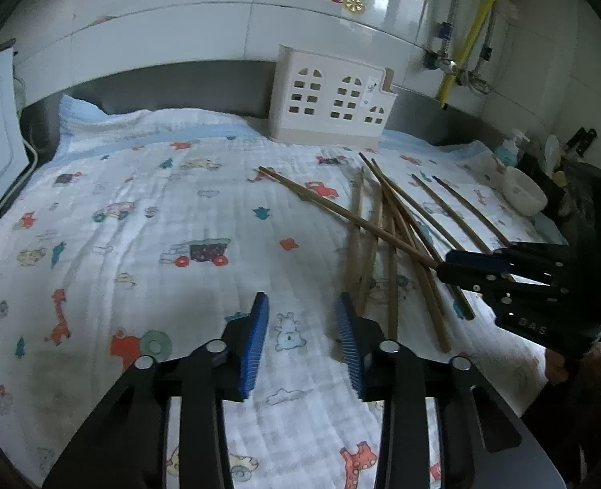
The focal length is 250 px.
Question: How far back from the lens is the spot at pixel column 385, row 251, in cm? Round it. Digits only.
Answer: 22

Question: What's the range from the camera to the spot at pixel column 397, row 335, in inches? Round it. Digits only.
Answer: 6

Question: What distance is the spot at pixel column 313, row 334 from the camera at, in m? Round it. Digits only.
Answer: 0.15

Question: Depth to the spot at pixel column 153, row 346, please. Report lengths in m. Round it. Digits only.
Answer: 0.12

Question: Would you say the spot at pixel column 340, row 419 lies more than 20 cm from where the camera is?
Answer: No.

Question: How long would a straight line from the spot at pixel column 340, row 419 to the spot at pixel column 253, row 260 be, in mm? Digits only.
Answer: 127

